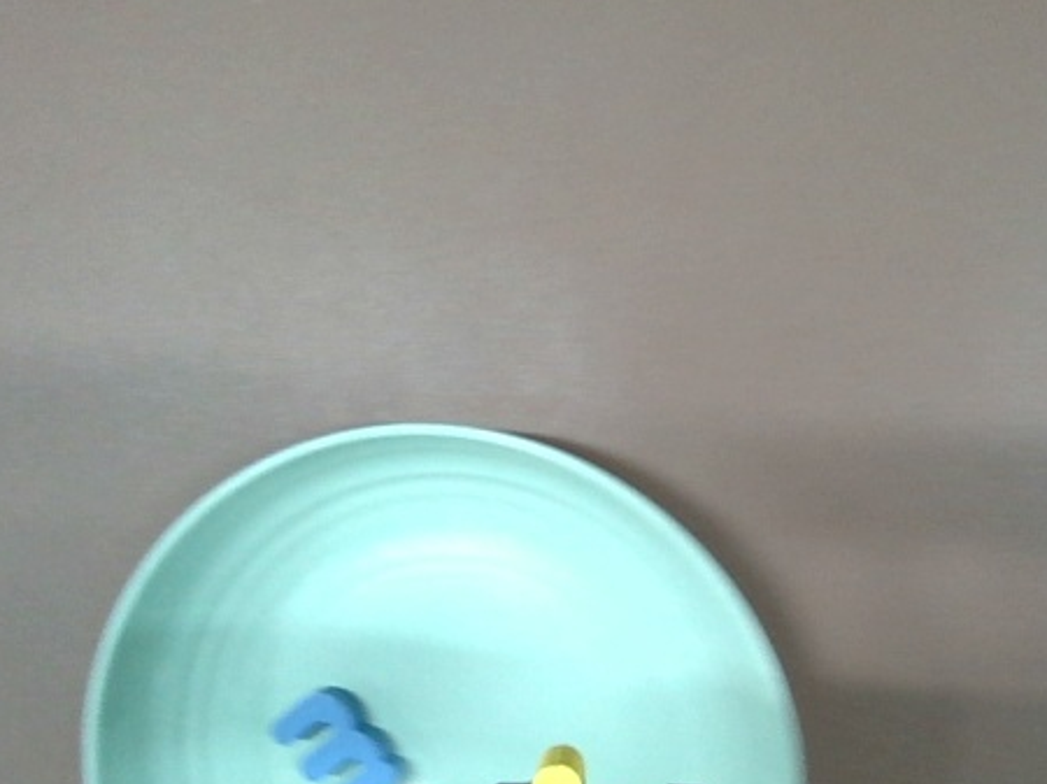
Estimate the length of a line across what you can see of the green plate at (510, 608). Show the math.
Physical span ≈ 18.9 cm
Edges: (86, 707), (764, 636)
Span in pixels = √((764 - 86)² + (707 - 636)²) = 682 px
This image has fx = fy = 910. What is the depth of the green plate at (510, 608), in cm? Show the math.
Distance = focal length × physical span / span in pixels = 910 × 18.9 / 682 = 25.2 cm
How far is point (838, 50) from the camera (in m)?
0.240
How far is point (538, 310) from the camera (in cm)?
25.4
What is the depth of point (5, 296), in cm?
26.5
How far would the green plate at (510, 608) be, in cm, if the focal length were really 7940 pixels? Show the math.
Distance = focal length × physical span / span in pixels = 7940 × 18.9 / 682 = 220.0 cm
